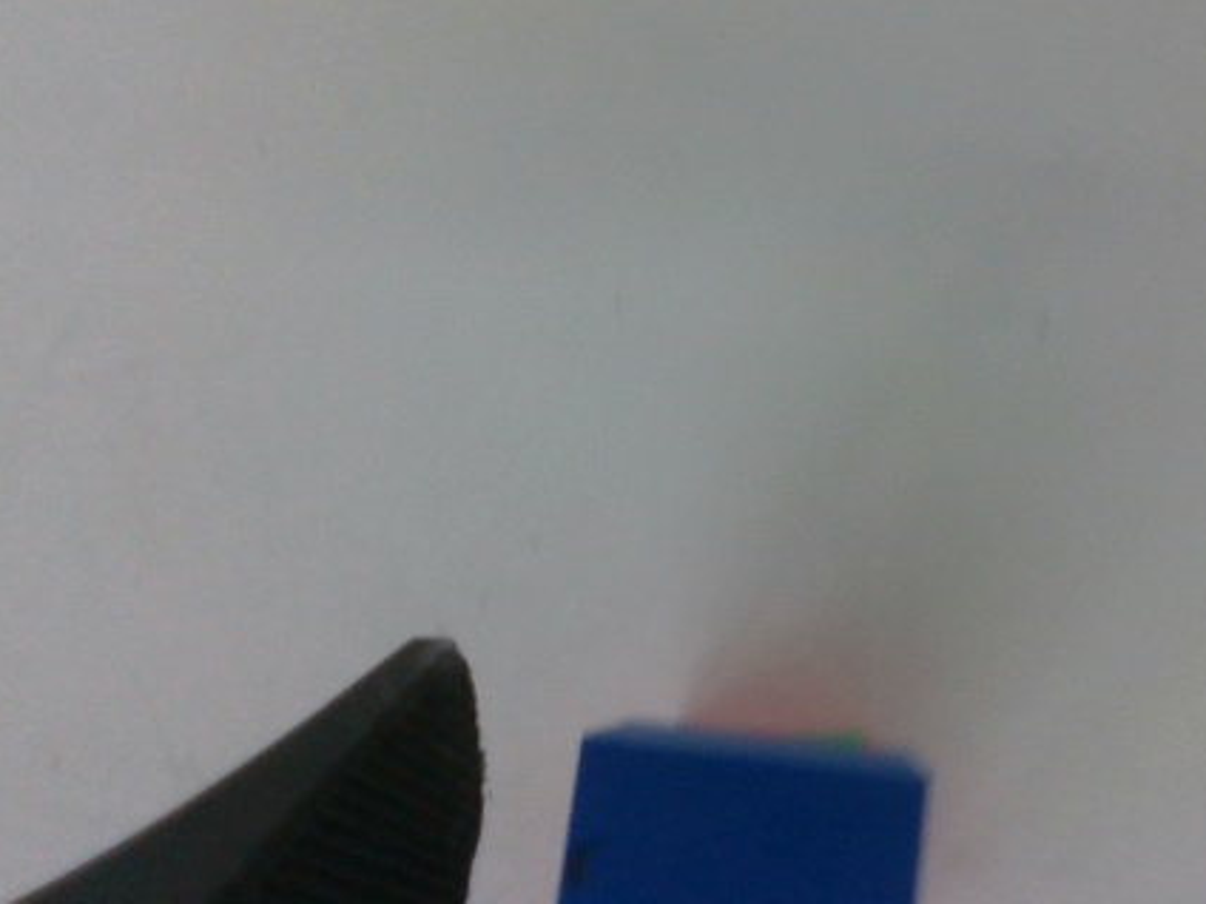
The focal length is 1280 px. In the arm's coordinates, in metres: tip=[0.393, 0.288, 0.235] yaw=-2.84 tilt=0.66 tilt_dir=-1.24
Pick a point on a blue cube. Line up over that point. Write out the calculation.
Blue cube: pixel (746, 811)
Spot straight below the gripper: (845, 774)
Offset right in the picture ≈ -0.017 m
Offset up in the picture ≈ -0.006 m
Picture right, in the arm's axes = (cos(yaw), sin(yaw)) = (cos(-2.84), sin(-2.84)) = (-0.955, -0.297)
Picture up, in the arm's axes = (-sin(yaw), cos(yaw)) = (0.297, -0.955)
Move = offset right × picture right + offset up × picture up = -0.017 × (-0.955, -0.297) + (-0.006) × (0.297, -0.955) = (0.014, 0.011) m
Target = tip + move = (0.393, 0.288) + (0.014, 0.011) = (0.407, 0.299) m
Distance to move = √(0.014² + 0.011²) = 0.018 m
Already lined up (within 0.02 m)? 0.018 < 0.02, so yes
